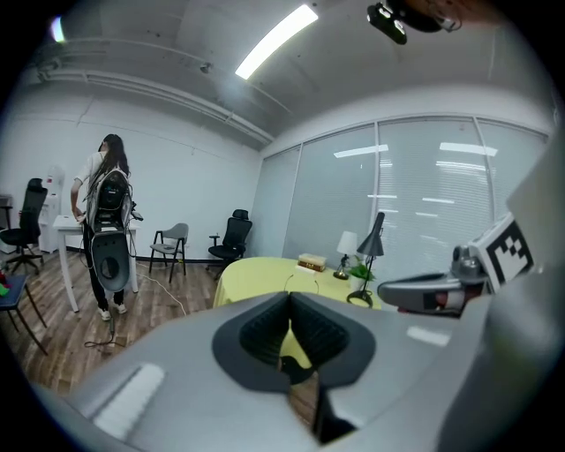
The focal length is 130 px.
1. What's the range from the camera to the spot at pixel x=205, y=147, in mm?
Its depth is about 2125 mm.
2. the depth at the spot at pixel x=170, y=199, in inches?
That's 74.1 in.
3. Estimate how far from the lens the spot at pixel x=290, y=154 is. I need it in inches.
It's 83.0 in away.
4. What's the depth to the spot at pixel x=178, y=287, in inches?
About 55.5 in.
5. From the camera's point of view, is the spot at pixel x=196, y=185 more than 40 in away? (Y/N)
Y
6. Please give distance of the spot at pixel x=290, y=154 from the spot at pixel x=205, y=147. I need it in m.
It's about 1.655 m.
